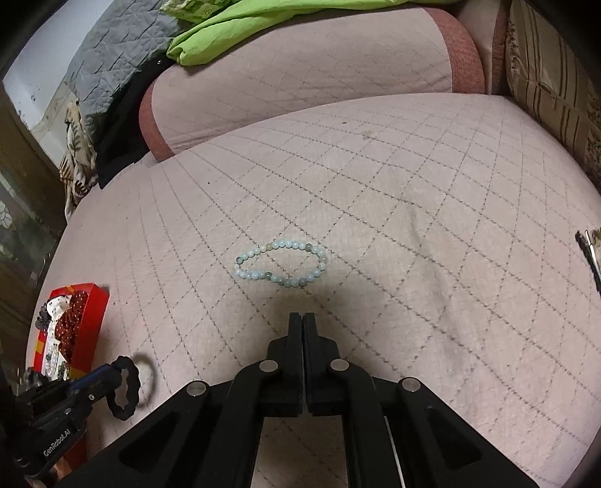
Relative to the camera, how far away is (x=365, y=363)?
0.390 ft

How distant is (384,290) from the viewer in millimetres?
138

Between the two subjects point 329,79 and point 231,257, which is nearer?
point 231,257

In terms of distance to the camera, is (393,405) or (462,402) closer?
(393,405)

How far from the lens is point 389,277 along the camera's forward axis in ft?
0.46

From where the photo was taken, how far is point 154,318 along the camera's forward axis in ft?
0.61

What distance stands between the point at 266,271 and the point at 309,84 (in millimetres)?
357

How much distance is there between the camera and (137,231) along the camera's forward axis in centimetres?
28.2

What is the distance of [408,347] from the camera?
0.11 m

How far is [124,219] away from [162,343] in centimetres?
29.2

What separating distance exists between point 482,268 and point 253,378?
151 mm

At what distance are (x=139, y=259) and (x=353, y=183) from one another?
262 millimetres

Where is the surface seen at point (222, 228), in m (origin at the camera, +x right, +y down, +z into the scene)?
(-0.073, -0.031, 0.218)

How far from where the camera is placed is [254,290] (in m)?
0.17

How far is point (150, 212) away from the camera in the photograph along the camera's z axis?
11.72 inches

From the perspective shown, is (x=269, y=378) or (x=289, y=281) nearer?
(x=269, y=378)

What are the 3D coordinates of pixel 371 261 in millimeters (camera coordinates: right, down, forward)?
(51, 1, 151)

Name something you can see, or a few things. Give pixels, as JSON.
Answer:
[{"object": "hair clip", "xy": [590, 255]}, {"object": "pale green bead bracelet", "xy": [280, 262]}]
